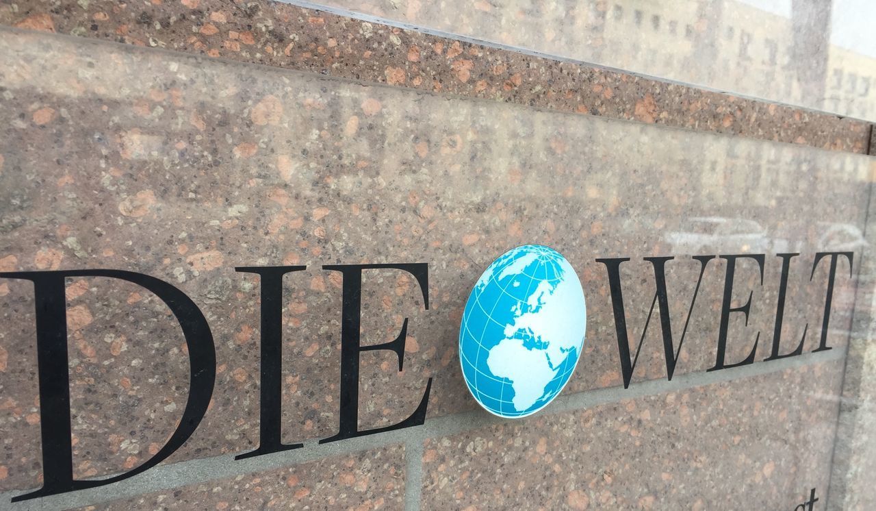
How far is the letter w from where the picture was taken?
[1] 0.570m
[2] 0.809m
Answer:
[2]
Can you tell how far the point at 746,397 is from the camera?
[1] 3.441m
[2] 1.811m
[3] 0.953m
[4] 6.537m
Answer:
[3]
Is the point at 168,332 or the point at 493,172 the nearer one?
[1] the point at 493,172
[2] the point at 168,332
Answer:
[2]
